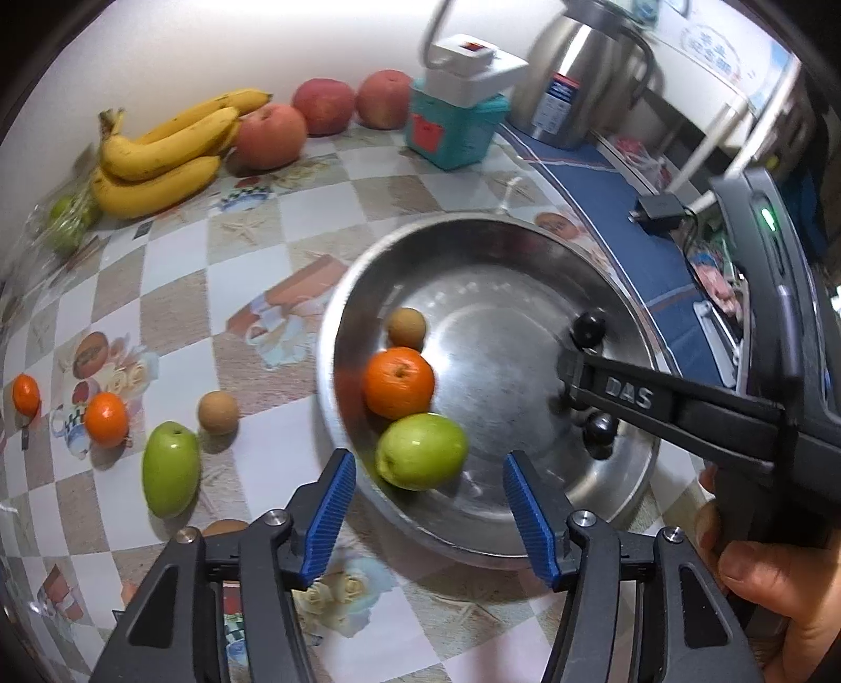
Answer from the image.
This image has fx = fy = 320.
How far away does the green fruit at (421, 451) sit from the point where this was shot? Answer in cm. Answer: About 14.5 cm from the camera.
Is the width of the green fruit at (421, 451) above 7 cm? (yes/no) Answer: No
Give me the depth of the small brown fruit at (407, 326). Answer in cm. Answer: About 18.8 cm.
